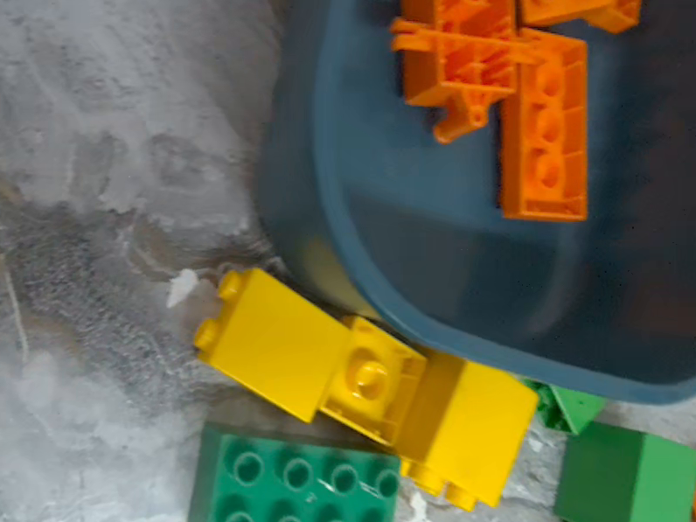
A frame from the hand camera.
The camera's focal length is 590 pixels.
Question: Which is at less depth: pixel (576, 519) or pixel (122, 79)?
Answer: That would be pixel (122, 79).

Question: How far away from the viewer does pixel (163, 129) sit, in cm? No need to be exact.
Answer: Depth: 18 centimetres.

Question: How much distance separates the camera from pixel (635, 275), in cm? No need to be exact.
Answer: Around 24 centimetres.

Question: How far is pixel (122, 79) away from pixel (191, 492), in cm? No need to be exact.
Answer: Approximately 12 centimetres.

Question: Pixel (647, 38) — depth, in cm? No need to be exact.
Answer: I'd estimate 27 centimetres.

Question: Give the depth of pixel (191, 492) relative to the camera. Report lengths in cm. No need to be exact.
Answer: 18 centimetres, roughly.

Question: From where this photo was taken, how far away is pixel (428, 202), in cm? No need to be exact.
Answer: 23 centimetres from the camera.

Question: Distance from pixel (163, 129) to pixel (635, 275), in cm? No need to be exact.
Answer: roughly 18 centimetres

